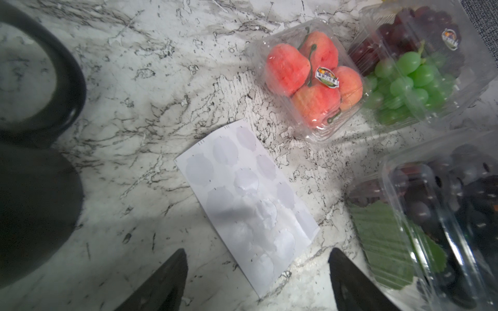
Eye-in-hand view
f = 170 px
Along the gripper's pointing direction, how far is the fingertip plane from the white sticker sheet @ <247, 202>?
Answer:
Around 47 mm.
